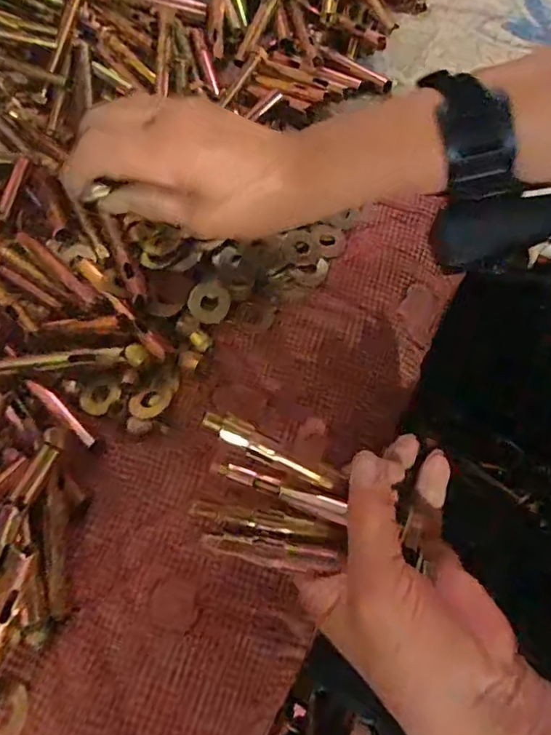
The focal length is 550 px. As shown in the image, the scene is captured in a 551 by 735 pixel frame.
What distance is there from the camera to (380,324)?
328 mm

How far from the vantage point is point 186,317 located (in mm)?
333

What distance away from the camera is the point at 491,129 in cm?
24.9

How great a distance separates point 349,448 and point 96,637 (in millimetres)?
146

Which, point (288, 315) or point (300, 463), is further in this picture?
point (288, 315)

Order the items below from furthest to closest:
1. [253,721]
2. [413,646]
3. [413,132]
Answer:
1. [253,721]
2. [413,132]
3. [413,646]

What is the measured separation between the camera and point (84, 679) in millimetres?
280

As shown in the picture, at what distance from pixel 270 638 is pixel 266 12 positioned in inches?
16.71

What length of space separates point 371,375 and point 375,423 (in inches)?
1.07

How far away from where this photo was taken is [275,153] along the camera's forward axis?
0.259m

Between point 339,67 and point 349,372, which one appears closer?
point 349,372

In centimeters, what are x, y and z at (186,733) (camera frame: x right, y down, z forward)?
(-3.6, 15.4, 27.8)

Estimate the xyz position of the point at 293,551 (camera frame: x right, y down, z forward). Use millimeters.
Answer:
(10, 79, 266)

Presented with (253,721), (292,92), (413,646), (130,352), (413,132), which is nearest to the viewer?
(413,646)

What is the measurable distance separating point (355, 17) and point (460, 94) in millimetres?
228

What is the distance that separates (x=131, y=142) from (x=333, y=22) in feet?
0.802

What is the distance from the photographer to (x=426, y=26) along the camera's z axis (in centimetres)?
38.4

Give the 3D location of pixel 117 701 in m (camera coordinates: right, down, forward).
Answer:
(-0.065, 0.139, 0.276)

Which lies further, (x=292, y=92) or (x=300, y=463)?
(x=292, y=92)

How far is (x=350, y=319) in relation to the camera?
32.6 cm

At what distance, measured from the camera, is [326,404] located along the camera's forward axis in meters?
0.317

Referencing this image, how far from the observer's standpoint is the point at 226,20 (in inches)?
16.48

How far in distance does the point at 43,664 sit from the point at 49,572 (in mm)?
37
